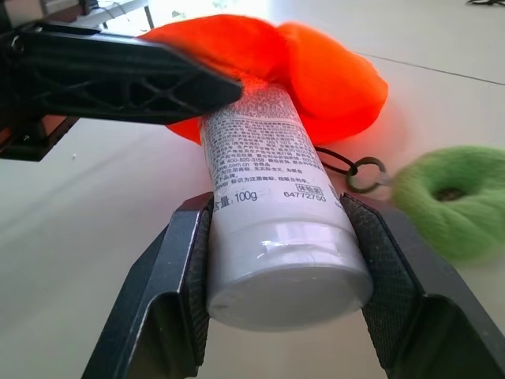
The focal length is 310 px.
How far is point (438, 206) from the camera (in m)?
0.128
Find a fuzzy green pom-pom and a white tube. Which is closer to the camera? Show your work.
Fuzzy green pom-pom: at (450, 191), depth: about 14.5 cm
White tube: at (288, 270), depth: about 6.5 cm
Depths: 6.5 < 14.5
Closer: white tube
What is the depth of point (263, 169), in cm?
9.0
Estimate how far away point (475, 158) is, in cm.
13.9
